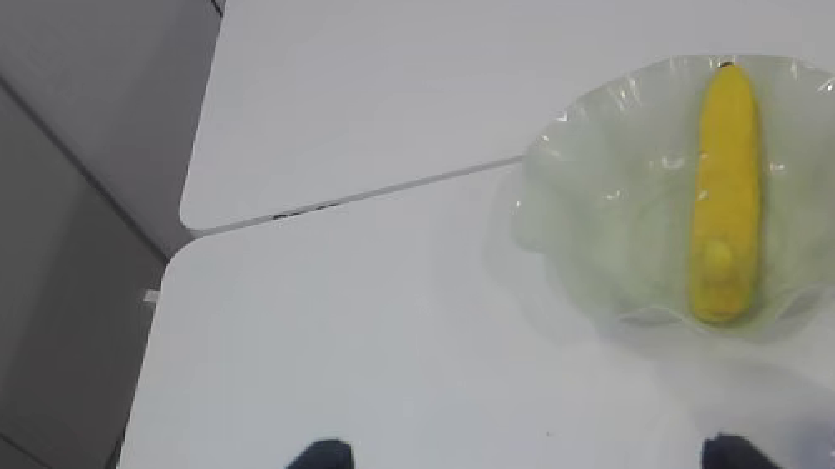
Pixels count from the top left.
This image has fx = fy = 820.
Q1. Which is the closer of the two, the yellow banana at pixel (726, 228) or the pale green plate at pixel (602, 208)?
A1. the yellow banana

